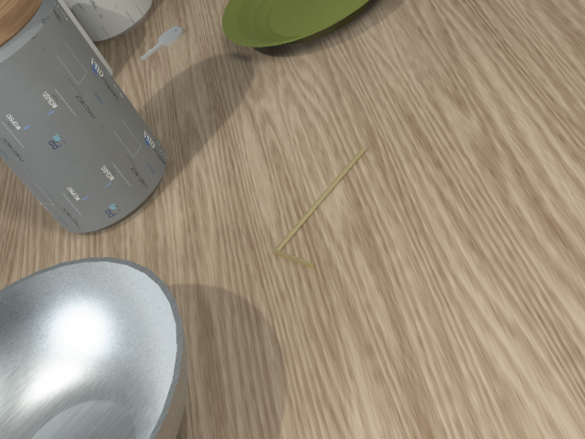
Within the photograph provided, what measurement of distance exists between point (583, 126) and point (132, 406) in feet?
0.87

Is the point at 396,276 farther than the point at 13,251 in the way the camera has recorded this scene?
No

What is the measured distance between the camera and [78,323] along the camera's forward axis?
48.2 cm

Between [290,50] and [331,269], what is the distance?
225 millimetres

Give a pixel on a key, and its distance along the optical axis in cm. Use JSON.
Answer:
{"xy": [165, 40], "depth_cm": 72.7}

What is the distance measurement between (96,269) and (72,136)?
10.3cm

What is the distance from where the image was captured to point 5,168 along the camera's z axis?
2.307 feet

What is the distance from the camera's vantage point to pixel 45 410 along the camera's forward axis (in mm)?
477

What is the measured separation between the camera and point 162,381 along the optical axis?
441mm

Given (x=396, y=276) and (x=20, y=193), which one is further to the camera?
(x=20, y=193)

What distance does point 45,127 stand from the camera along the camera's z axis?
522 millimetres

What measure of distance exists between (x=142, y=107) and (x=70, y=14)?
3.95 inches

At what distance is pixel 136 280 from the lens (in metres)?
0.45

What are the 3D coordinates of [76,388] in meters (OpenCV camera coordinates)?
(-0.114, 0.089, 0.478)

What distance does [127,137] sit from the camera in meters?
0.56

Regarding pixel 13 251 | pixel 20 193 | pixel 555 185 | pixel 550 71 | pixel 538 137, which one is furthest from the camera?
pixel 20 193

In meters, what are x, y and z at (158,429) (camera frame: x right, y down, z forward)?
(-0.054, 0.084, 0.362)

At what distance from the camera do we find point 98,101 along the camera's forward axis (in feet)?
1.76
